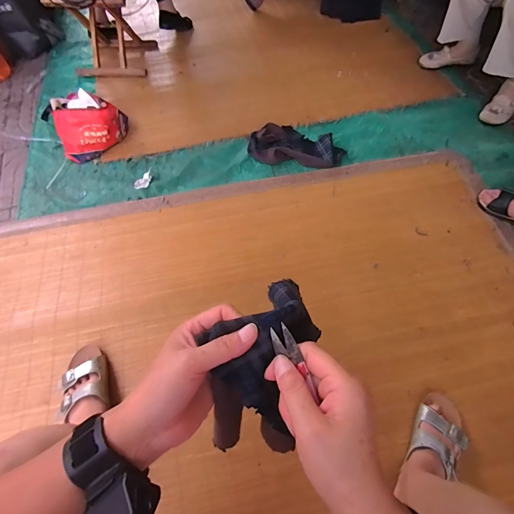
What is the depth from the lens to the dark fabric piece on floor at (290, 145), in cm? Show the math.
Edge pixels: (249, 136), (346, 153)
Physical size parallel to the image plane ≈ 37.1 cm
Size in the image = √((346 - 249)² + (153 - 136)²) = 98 px
Focal length ≈ 330 px
Distance = focal length · physical size / size in the image = 330 · 37.1 / 98 = 124.9 cm
